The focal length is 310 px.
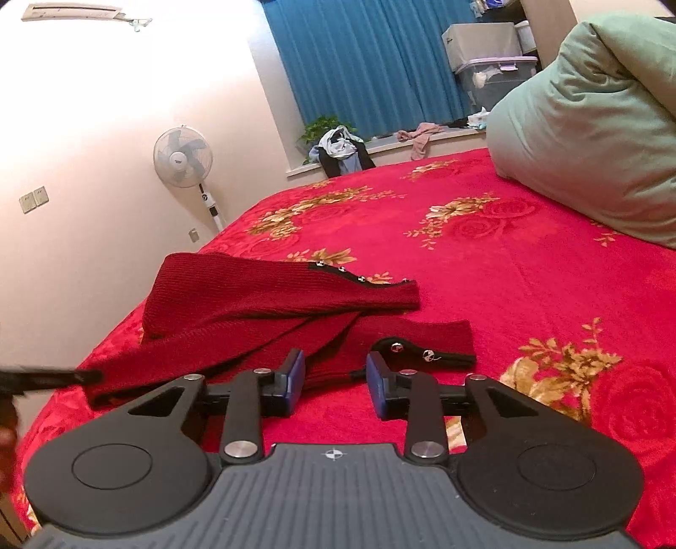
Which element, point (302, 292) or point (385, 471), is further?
point (302, 292)

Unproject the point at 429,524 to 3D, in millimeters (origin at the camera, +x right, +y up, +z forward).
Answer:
(15, -38, 38)

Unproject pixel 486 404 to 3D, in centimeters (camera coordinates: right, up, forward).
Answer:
(4.0, -3.2, 7.3)

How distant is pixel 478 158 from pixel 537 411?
4.483 ft

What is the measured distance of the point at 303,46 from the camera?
2130 millimetres

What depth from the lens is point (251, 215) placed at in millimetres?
1385

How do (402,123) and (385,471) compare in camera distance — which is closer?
(385,471)

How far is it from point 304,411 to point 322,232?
1.976 feet

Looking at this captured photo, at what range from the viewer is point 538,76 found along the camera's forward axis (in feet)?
1.75

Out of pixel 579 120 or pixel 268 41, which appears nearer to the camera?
pixel 579 120

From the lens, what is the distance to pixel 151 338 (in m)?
0.45

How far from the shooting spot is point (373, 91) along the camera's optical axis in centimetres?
222.4

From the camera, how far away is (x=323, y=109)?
239.4 centimetres

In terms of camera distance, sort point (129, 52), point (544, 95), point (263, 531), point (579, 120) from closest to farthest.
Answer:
point (263, 531)
point (579, 120)
point (544, 95)
point (129, 52)

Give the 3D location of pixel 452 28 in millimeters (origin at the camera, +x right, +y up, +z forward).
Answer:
(815, 1772, 1556)

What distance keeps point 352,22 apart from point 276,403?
2854mm

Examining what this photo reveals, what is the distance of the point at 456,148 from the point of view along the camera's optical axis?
5.777 ft

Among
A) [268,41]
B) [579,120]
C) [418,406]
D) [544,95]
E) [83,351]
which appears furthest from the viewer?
[268,41]

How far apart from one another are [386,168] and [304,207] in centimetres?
49.9

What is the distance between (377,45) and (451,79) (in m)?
0.65

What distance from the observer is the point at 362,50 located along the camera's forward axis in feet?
6.76

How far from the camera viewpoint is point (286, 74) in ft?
7.48

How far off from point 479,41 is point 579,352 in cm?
227.2
